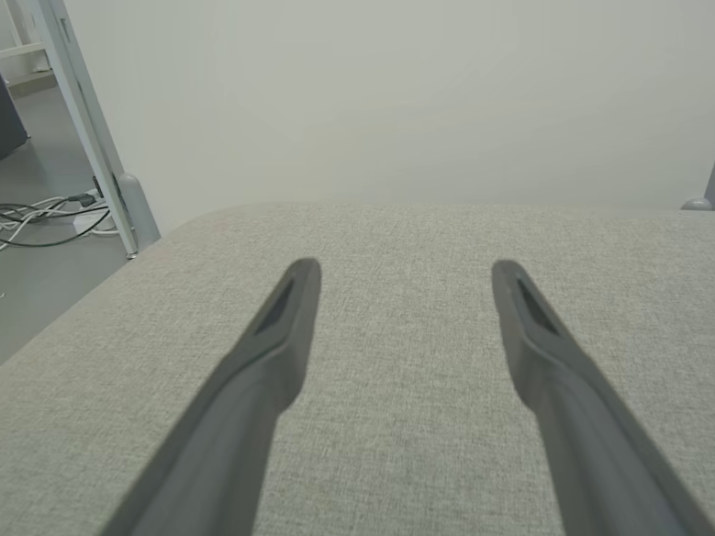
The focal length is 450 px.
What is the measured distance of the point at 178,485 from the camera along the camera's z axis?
0.06 metres

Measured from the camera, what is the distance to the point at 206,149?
785 millimetres

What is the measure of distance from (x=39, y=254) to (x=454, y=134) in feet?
3.50

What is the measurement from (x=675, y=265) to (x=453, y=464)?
0.664 feet

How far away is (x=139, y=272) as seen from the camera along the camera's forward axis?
37.3cm

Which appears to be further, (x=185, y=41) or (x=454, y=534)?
(x=185, y=41)

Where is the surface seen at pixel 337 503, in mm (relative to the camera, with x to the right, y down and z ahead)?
(-7, 91, 180)

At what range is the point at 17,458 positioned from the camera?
0.23 meters

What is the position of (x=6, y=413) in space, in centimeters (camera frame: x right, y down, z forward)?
(-18.4, 7.7, 26.1)

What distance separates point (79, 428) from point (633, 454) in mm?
253

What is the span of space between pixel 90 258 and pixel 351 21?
0.87 meters

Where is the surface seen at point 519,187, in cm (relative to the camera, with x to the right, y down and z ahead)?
(24.5, -12.0, 64.8)

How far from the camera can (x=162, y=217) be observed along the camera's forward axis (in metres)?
0.91

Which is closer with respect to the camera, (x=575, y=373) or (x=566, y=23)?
(x=575, y=373)

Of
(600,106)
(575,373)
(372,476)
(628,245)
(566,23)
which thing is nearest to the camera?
(575,373)

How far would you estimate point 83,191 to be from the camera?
56.39 inches

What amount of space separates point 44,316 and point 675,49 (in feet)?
3.83

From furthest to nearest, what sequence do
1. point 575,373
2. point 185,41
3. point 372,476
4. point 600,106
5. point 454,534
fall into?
point 185,41
point 600,106
point 372,476
point 454,534
point 575,373

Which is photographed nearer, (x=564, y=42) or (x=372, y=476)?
(x=372, y=476)

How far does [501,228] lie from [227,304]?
0.20m

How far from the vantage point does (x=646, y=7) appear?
18.51 inches

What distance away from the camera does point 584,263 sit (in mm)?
281

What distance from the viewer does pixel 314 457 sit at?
198 millimetres
